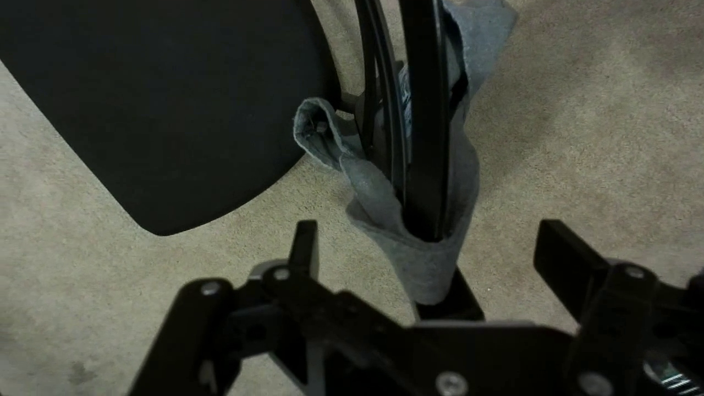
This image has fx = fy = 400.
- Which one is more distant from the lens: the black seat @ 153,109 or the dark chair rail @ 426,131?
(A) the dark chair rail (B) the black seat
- (B)
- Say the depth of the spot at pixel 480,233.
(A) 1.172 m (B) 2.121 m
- (A)
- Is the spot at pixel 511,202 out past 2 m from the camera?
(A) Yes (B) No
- (B)
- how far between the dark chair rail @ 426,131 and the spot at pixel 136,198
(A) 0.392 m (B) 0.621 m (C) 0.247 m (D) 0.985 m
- (B)
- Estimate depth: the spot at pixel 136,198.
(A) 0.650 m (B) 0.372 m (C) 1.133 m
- (A)
